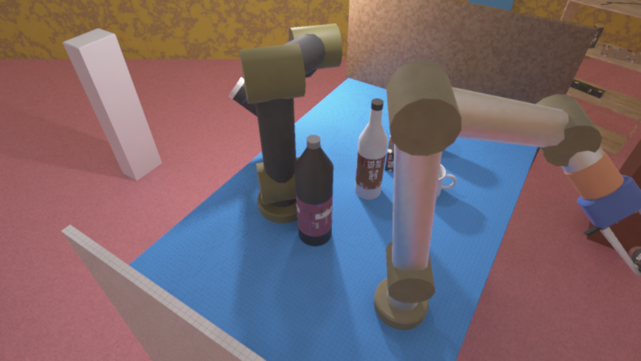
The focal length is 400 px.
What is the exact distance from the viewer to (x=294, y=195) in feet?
3.378

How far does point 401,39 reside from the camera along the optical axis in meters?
1.415

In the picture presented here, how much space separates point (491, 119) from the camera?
564 millimetres

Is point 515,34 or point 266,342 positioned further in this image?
point 515,34

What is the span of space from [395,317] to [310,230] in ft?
0.924

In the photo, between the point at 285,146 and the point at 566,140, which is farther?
the point at 285,146

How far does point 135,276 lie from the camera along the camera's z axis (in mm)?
721

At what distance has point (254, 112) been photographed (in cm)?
121.0

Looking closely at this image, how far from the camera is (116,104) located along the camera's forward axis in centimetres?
201.0

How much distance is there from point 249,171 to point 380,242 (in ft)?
1.522

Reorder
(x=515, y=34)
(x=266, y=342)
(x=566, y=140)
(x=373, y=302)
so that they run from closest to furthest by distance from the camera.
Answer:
1. (x=566, y=140)
2. (x=266, y=342)
3. (x=373, y=302)
4. (x=515, y=34)

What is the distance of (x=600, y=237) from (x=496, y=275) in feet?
1.938

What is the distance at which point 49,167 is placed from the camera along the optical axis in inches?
94.31

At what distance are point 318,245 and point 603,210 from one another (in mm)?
605

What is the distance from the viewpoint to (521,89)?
129.3cm

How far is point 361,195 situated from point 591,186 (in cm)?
56.6

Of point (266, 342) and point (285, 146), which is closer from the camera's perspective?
point (266, 342)

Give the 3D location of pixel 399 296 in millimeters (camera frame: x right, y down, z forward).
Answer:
(155, 226, 777)

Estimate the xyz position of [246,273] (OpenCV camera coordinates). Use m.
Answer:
(-0.179, 0.225, 0.956)

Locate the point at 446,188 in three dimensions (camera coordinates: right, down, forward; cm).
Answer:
(36.1, 2.4, 114.1)

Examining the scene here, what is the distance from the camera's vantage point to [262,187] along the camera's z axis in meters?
0.995

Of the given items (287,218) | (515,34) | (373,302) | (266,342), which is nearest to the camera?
(266,342)

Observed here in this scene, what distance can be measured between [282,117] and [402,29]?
2.501 ft
